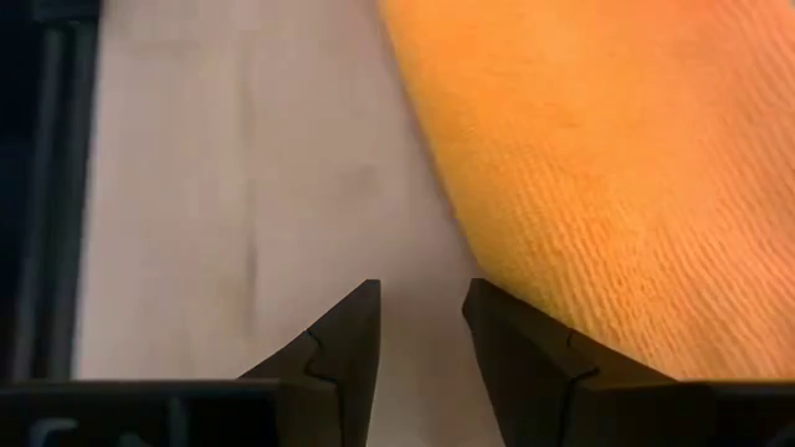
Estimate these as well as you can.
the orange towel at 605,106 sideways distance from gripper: right 4.2 centimetres
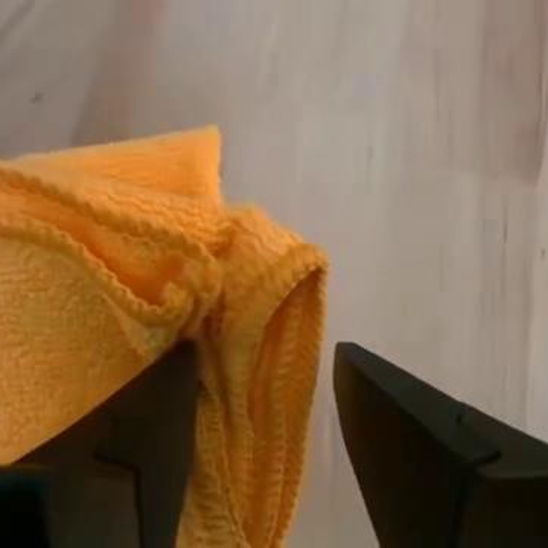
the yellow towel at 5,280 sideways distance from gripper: left 7.0 centimetres
